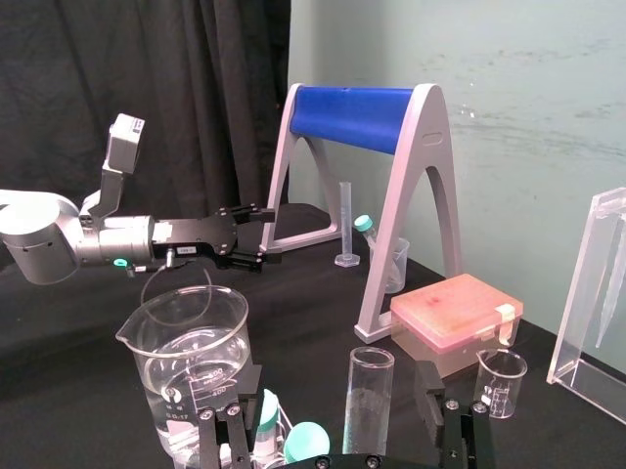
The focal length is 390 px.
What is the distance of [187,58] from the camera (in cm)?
105.0

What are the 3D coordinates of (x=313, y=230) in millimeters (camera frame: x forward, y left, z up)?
(769, 7, 21)

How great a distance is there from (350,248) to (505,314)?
0.913 feet

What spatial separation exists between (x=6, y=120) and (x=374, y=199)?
3.445 ft

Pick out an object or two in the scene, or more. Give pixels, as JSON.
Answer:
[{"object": "test tube", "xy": [371, 397]}]

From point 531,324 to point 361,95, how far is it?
1.121 feet

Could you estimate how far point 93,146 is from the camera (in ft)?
3.73

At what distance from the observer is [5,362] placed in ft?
1.45

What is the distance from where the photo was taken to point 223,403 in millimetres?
293

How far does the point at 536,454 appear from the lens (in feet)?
1.00

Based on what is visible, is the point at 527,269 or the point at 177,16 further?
the point at 177,16

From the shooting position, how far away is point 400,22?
2.926 feet

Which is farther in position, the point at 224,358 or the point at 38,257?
the point at 38,257

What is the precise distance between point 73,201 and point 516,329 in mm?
1245

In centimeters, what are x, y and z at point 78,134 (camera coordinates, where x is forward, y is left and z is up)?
(111.3, 69.4, 31.1)

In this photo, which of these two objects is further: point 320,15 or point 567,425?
point 320,15

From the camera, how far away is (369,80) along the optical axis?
1045mm

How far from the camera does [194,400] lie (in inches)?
10.95
